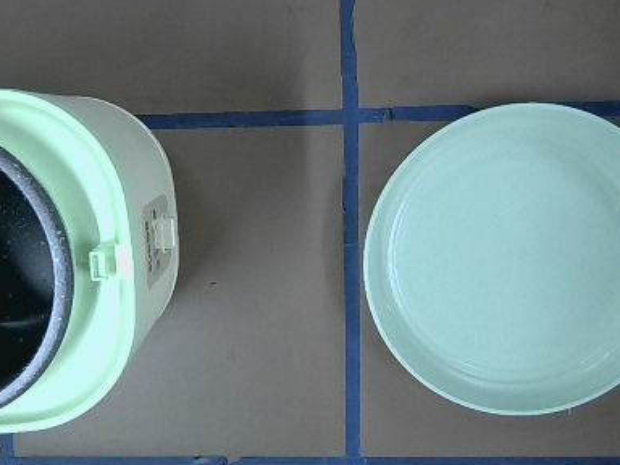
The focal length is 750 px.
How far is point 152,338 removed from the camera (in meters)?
0.51

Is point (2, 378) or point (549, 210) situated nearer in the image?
point (2, 378)

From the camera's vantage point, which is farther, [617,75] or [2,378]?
[617,75]

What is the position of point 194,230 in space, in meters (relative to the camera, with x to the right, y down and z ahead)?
(-0.077, -0.002, 0.499)

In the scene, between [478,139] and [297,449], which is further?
[297,449]

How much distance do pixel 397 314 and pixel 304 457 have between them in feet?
0.41

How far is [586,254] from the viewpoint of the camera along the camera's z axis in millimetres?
487

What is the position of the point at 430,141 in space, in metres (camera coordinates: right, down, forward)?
(0.075, -0.057, 0.468)

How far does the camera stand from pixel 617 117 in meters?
0.48

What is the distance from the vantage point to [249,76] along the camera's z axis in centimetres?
48.1

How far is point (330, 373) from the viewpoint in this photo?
514mm

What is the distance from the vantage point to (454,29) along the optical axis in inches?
18.59

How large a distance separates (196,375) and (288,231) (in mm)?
120

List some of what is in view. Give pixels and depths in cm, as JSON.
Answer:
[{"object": "cooker", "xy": [128, 175], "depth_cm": 36.0}, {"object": "small green latch", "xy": [100, 260], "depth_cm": 32.4}]

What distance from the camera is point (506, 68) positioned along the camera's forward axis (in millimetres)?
475

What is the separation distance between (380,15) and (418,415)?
0.27 m

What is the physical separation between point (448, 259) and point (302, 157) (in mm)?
116

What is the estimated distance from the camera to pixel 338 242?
0.50 metres
